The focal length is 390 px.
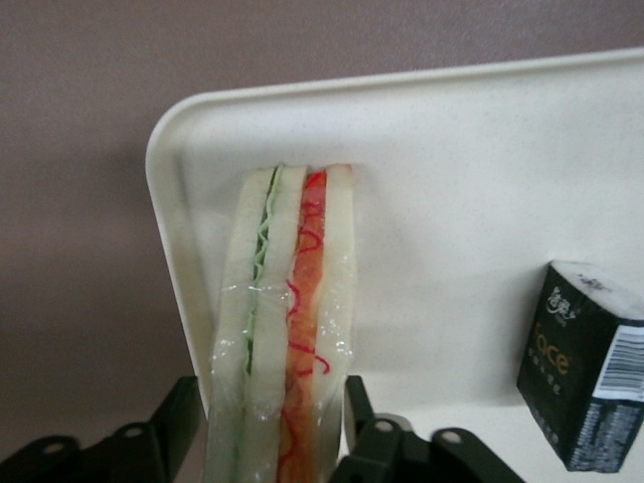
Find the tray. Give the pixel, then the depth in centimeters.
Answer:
(473,201), 18.0 centimeters

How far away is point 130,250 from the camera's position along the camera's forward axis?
0.652 feet

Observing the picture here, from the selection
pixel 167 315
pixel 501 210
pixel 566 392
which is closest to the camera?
pixel 566 392

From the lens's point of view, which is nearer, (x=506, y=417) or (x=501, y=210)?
(x=501, y=210)

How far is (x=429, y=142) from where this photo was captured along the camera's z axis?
0.173 metres

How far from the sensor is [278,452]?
11.9 cm

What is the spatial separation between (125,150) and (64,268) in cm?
7.4

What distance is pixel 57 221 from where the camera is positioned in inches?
7.73

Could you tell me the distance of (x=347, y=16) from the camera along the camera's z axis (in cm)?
16.1

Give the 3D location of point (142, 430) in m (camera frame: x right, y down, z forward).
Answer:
(-0.049, 0.049, 0.104)

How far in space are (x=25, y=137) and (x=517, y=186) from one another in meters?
0.231

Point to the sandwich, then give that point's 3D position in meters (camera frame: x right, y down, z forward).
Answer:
(287,332), at (-0.012, 0.028, 0.127)

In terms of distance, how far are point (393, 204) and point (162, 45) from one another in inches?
4.87

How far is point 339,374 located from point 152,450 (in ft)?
0.187

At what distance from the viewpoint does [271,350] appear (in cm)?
12.5

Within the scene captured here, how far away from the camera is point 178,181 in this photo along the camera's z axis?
18.4 centimetres

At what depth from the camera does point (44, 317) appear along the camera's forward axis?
215mm

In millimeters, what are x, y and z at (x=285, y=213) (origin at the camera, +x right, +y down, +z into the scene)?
(-15, -13, 148)

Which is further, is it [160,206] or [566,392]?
[160,206]
